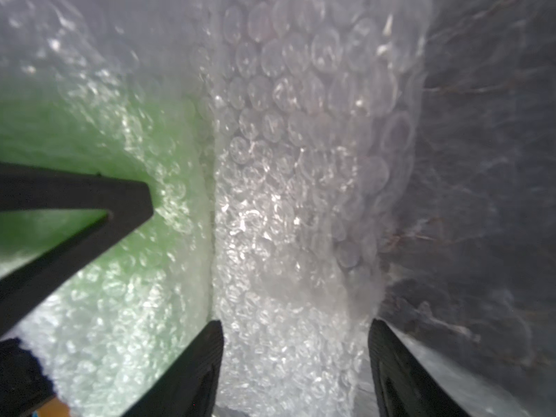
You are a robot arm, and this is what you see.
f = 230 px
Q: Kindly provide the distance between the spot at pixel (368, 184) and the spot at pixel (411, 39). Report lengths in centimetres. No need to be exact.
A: Looks like 5 centimetres.
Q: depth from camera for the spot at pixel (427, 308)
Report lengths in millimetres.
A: 89 millimetres, roughly.
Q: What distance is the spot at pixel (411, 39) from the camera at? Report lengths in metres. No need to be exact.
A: Around 0.07 metres.
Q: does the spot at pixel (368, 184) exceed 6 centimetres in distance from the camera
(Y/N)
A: Y
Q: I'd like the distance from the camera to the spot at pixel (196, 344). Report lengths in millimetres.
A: Around 81 millimetres.
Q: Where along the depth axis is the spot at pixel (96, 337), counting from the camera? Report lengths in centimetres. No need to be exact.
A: The spot at pixel (96, 337) sits about 13 centimetres away.
